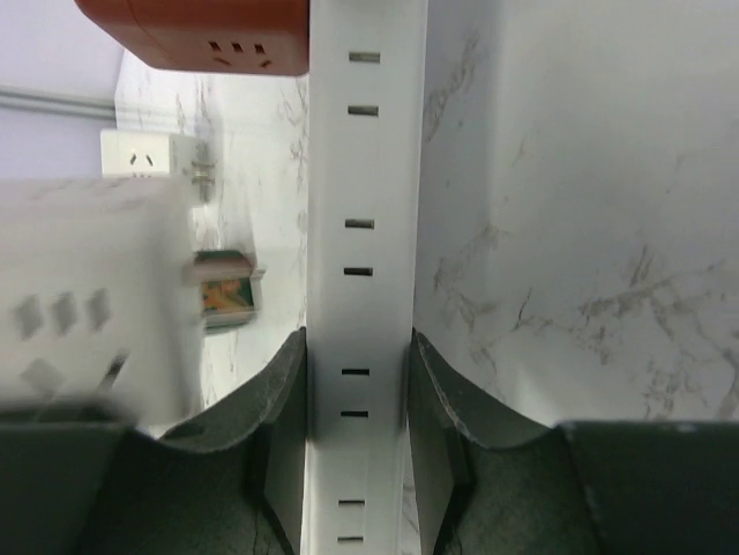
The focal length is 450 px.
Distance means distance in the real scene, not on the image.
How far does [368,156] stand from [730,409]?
4.06 inches

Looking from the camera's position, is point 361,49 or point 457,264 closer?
point 361,49

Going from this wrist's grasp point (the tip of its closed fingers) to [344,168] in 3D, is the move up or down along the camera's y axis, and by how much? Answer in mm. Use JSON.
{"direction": "up", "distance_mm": 50}

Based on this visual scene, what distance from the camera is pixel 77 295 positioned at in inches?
3.72

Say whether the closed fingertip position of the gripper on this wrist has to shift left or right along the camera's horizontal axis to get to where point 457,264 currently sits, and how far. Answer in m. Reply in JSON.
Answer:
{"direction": "right", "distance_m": 0.035}

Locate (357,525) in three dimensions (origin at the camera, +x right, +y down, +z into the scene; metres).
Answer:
(-0.003, 0.076, 0.138)

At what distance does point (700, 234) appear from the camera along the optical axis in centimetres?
10.2

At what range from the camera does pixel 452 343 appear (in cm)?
16.9

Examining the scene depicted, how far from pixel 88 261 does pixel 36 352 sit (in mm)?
24

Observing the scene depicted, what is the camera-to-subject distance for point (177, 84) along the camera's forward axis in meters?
0.465

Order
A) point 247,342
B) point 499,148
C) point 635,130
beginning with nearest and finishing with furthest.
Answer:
point 635,130, point 499,148, point 247,342

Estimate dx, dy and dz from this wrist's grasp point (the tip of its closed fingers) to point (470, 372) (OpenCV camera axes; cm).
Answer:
(3.9, 1.3, 1.4)

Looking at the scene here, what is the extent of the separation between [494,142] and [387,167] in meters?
0.048

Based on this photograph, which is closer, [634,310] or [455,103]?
[634,310]

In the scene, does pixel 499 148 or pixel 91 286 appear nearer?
pixel 91 286

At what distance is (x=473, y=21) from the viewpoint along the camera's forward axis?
0.491 ft

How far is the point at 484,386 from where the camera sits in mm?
157

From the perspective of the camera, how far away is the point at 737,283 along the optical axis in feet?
0.319

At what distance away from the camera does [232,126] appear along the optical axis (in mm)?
341

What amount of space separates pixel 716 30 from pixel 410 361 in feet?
0.347

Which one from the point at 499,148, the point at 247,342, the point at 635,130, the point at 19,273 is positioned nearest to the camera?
the point at 19,273

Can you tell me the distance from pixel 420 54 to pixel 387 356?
0.081 meters

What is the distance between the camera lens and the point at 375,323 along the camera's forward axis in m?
0.126

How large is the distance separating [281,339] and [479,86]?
0.200 metres

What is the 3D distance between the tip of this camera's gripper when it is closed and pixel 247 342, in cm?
21.6

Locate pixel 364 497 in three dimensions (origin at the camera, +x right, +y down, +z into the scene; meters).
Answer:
(-0.001, 0.066, 0.136)

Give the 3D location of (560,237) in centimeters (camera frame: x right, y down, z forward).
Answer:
(5.6, -1.2, 13.0)
